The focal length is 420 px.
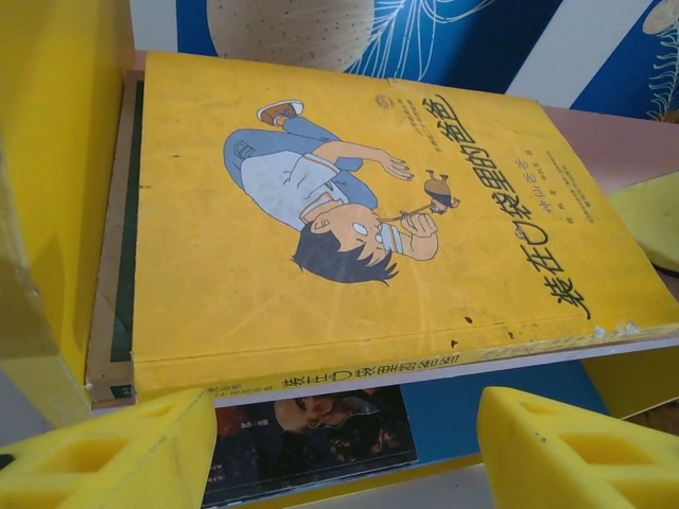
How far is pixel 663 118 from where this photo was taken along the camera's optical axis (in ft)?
2.229

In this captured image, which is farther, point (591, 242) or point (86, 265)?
point (591, 242)

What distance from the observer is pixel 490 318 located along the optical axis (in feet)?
0.473

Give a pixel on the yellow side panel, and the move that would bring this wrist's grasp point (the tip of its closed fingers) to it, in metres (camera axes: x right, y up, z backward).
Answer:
(53, 159), offset (-0.063, 0.055, 0.005)

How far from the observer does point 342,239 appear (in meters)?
0.147

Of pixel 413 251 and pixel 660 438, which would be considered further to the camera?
pixel 413 251

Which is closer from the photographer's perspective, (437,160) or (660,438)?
(660,438)

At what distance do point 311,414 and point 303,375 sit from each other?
258mm

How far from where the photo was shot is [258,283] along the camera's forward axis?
12.8cm

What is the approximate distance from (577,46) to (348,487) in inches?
24.24

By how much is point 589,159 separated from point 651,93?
485mm

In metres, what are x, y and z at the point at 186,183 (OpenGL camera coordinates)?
(-0.052, 0.024, -0.142)

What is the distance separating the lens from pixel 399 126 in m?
0.193

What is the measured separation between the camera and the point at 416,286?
5.66 inches

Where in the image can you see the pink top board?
(626, 148)

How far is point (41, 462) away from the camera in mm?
62

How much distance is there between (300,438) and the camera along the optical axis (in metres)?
0.342

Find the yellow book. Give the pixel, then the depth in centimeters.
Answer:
[361, 234], 15.1 centimeters

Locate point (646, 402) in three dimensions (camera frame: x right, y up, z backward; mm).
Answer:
(331, -161, -446)

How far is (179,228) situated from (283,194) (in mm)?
39
